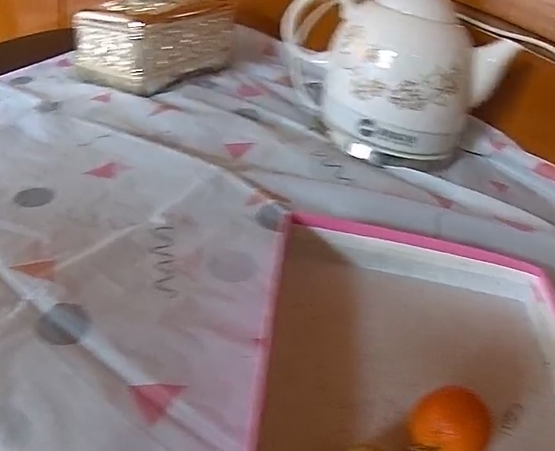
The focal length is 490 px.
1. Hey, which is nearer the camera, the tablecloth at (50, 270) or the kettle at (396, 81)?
The tablecloth.
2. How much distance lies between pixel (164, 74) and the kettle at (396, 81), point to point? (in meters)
Approximately 0.264 m.
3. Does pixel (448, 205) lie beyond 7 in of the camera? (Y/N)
Y.
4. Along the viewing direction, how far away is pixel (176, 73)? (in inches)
Approximately 21.7 in.
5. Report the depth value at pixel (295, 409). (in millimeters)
Approximately 217 mm.
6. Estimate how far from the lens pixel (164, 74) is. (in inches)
Approximately 21.2 in.
